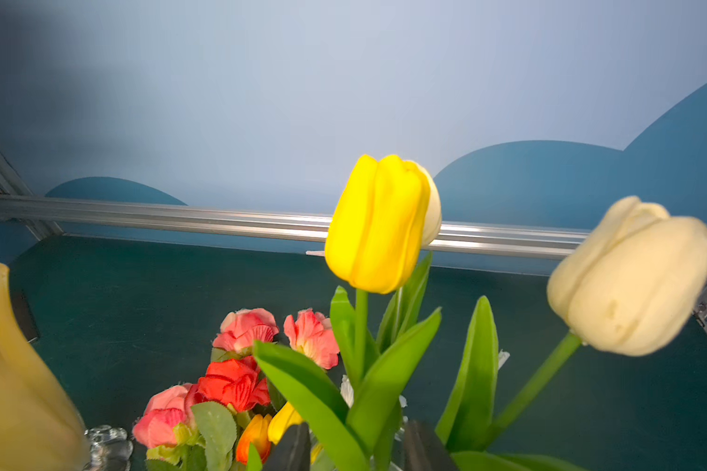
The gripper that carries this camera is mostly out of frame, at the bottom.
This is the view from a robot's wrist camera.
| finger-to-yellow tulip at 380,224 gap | 0.070 metres |
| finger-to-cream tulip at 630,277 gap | 0.094 metres |
